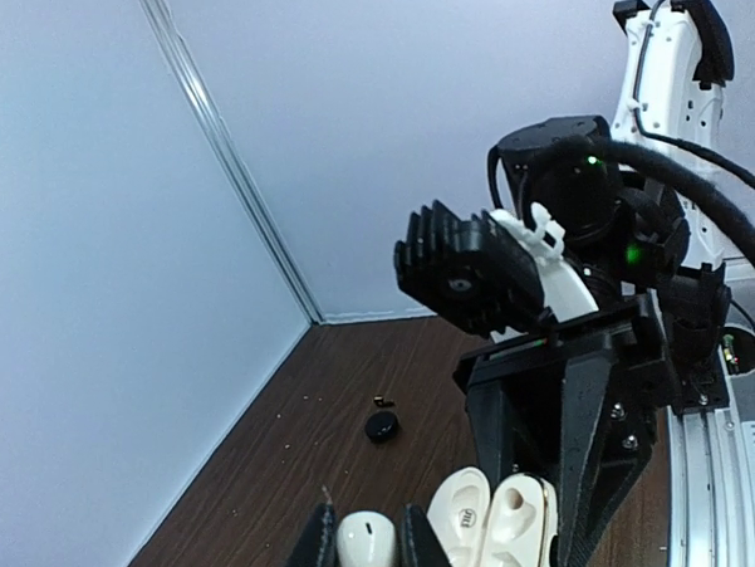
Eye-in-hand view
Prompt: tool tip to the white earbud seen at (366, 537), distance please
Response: Close to 0.4 inches.

